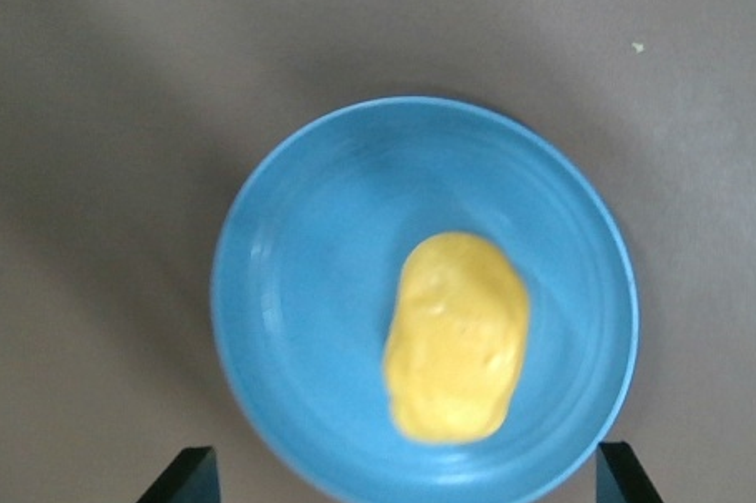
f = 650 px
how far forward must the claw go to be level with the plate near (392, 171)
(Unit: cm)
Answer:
About 13.8 cm
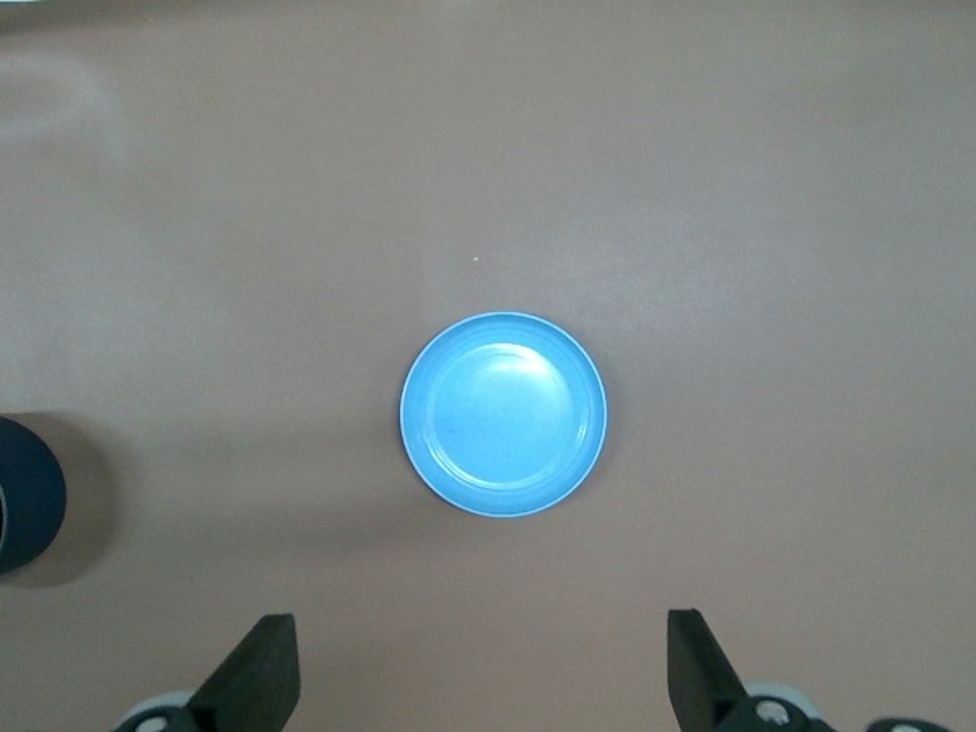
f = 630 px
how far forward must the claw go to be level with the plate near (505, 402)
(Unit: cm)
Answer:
About 44.7 cm
